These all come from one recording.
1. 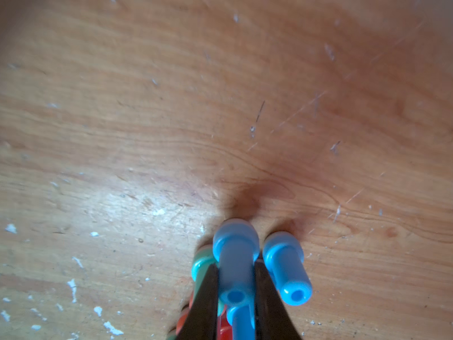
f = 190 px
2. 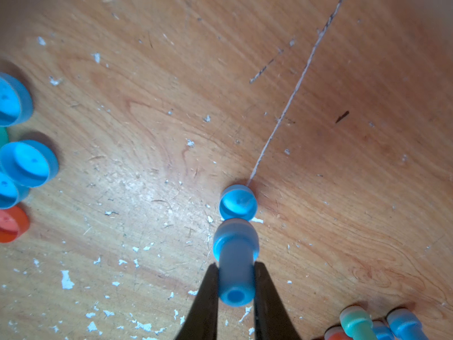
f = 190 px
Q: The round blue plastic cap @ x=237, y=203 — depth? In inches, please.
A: 5.1
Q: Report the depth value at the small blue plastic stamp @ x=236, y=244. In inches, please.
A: 3.9
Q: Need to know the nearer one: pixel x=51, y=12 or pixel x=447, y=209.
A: pixel x=51, y=12
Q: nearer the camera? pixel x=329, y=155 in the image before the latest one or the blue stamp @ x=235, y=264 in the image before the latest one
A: blue stamp @ x=235, y=264 in the image before the latest one
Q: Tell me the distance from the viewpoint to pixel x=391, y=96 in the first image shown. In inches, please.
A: 4.1
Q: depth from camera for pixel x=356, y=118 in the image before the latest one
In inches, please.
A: 4.2
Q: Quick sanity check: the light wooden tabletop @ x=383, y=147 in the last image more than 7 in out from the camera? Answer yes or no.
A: No.
